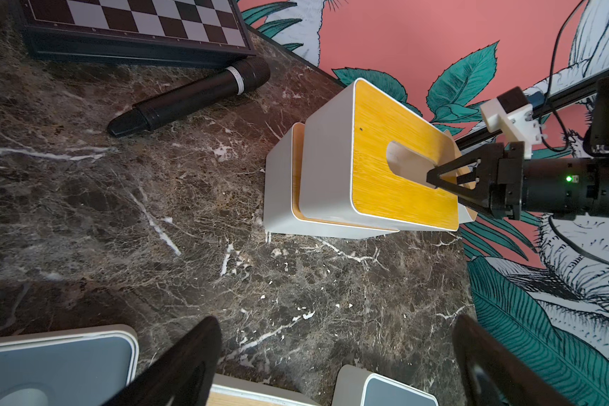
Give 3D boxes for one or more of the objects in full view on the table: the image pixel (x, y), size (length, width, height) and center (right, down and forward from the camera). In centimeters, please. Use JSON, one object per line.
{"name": "black microphone", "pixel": [247, 74], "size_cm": [22.0, 3.9, 4.4], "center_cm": [-14.2, -13.7, 34.5]}

